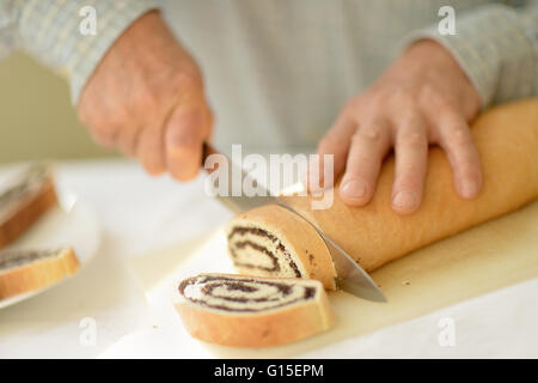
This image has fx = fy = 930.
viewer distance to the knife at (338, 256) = 24.8in
